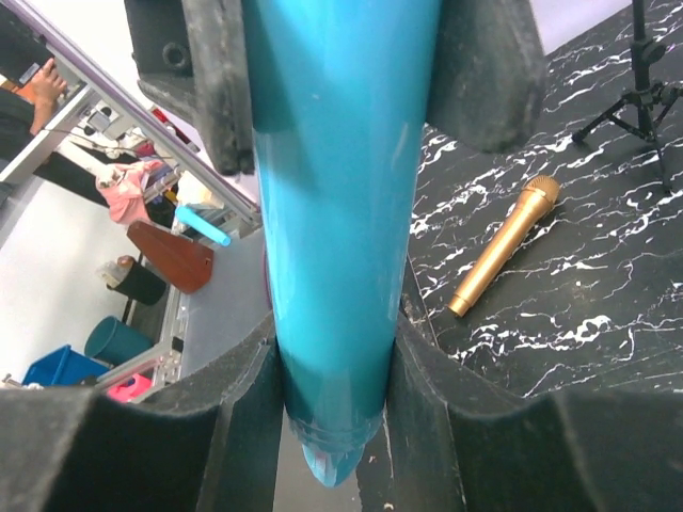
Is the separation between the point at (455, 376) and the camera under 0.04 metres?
no
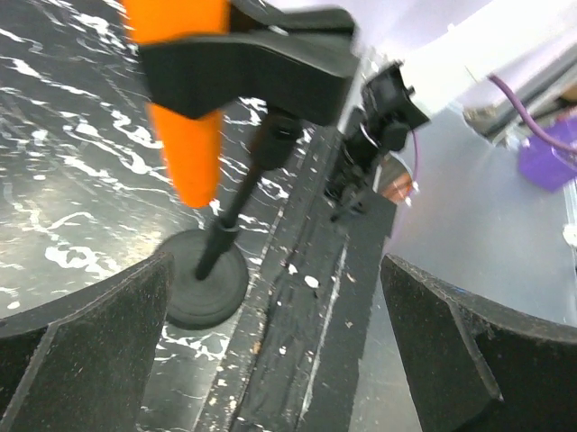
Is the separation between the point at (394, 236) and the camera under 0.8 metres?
yes
